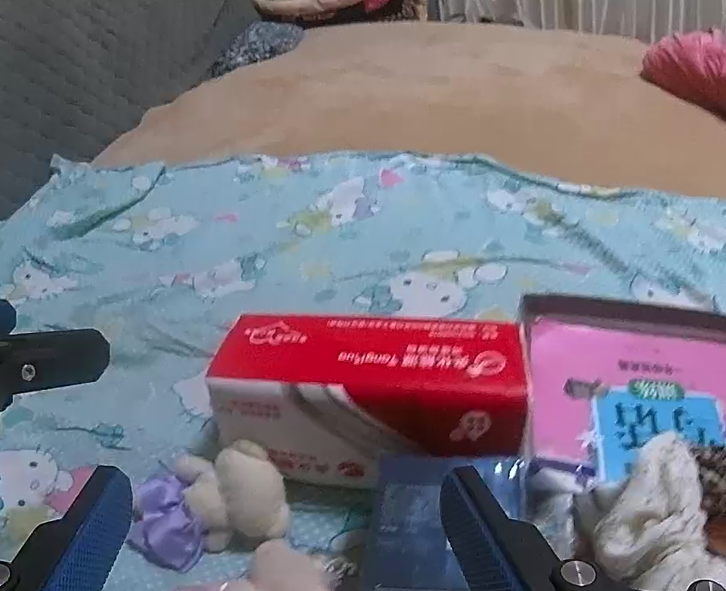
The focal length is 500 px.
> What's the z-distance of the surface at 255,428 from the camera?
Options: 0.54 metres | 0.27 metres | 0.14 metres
0.27 metres
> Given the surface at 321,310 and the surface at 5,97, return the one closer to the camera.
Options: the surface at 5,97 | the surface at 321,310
the surface at 321,310
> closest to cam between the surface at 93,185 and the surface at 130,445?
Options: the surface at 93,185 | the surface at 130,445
the surface at 130,445
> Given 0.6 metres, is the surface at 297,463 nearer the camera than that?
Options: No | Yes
Yes
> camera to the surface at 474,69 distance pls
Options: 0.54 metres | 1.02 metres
1.02 metres
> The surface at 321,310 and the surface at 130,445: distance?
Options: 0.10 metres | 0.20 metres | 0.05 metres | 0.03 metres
0.20 metres
